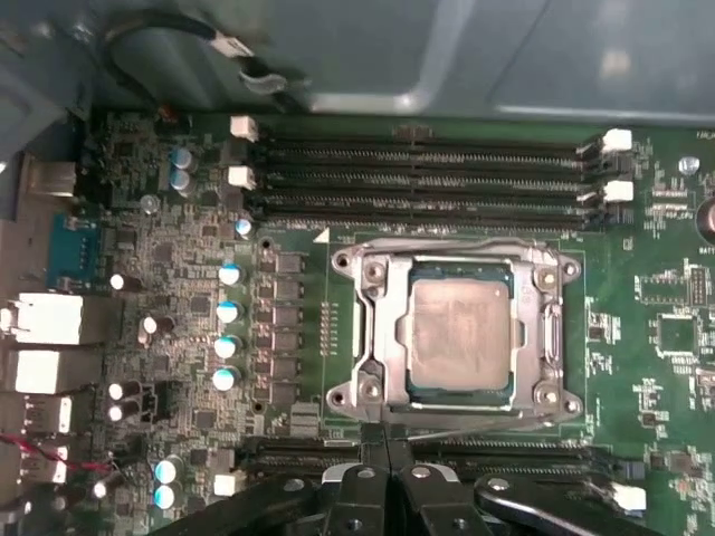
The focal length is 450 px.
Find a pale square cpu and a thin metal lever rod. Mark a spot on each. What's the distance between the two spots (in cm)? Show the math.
Pale square cpu: pixel (460, 331), depth: about 17.3 cm
Thin metal lever rod: pixel (467, 430), depth: about 17.6 cm
Gap in the image plane: about 4.0 cm
Depth gap = 17.6 - 17.3 = 0.3 cm
Straight-line distance = sqrt(gap in the image plane^2 + depth gap^2) = sqrt(4.0^2 + 0.3^2) = 4.0 cm
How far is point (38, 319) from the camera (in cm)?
15.1
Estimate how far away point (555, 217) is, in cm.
18.3
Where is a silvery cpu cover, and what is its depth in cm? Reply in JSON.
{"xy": [382, 324], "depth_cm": 17.6}
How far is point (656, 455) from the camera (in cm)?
17.7
